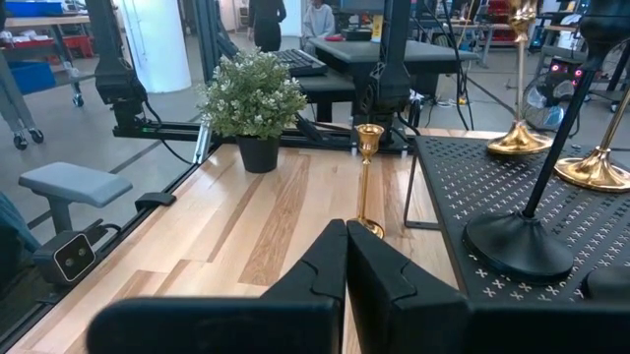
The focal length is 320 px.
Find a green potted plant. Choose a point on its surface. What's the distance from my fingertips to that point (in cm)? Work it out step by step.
Where the fingertips would meet: pixel (346, 233), depth: about 10.9 cm
Green potted plant: pixel (254, 97), depth: about 52.0 cm
Ahead = object depth - fingertip depth = 52.0 - 10.9 = 41.1 cm
Right of the fingertips: about -11.0 cm
Down from the fingertips: about -15.0 cm
Distance = sqrt(ahead^2 + right^2 + down^2) = sqrt(41.1^2 + (-11.0)^2 + (-15.0)^2) = 45.1 cm
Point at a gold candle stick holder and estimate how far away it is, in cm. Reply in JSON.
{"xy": [522, 143], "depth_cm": 36.6}
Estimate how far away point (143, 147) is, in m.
2.722
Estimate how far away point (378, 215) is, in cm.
50.8
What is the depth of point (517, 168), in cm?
34.8
